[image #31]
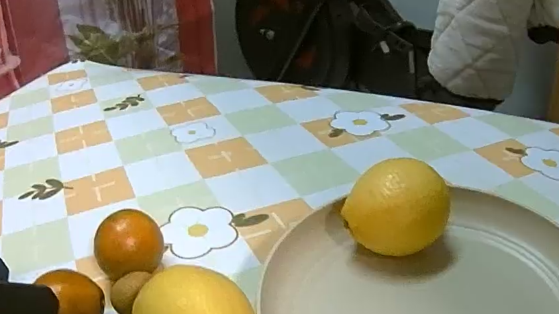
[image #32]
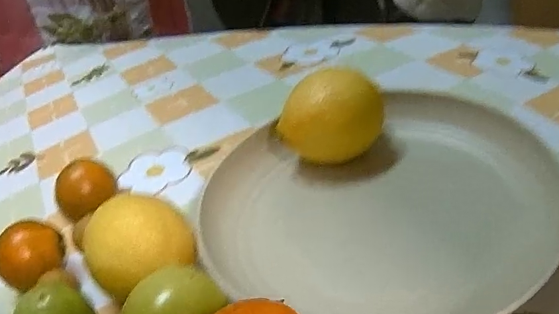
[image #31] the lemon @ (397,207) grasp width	2.4 inches
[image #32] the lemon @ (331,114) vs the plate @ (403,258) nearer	The plate
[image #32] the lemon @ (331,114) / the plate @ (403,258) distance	3.5 inches
